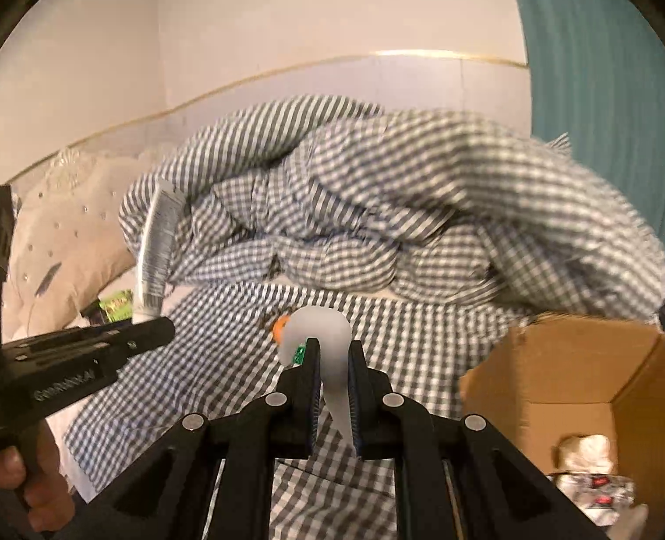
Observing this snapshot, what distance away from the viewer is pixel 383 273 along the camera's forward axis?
1.601 feet

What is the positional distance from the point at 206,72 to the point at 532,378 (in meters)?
1.873

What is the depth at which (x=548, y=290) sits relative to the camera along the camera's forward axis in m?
0.274

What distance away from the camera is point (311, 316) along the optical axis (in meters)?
0.139

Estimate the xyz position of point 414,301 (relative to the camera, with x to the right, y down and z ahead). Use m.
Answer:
(0.147, 0.057, 0.468)

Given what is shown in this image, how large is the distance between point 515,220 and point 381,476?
348mm

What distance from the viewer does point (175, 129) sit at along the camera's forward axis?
1426 mm

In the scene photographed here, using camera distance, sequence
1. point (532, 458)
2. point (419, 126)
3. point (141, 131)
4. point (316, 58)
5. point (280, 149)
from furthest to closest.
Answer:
point (141, 131), point (316, 58), point (280, 149), point (419, 126), point (532, 458)

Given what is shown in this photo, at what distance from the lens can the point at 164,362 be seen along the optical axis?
408mm

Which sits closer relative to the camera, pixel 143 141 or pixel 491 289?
pixel 491 289

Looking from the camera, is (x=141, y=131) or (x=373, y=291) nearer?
(x=373, y=291)

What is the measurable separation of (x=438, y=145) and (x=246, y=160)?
376mm

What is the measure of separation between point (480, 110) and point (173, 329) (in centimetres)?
131.4

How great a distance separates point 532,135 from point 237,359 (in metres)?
1.415

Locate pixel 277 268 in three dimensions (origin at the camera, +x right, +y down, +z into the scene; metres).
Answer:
(-0.125, -0.004, 0.602)

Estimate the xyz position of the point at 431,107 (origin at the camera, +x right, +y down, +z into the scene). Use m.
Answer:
(0.441, -0.732, 0.995)

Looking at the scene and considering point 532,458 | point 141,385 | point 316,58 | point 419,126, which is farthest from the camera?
point 316,58

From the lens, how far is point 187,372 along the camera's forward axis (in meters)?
0.395

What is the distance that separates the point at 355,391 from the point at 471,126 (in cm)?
34.1

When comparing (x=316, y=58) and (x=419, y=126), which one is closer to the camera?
(x=419, y=126)

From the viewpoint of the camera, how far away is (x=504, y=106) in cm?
86.1

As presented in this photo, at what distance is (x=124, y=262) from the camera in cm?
74.7

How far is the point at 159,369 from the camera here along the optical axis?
396mm
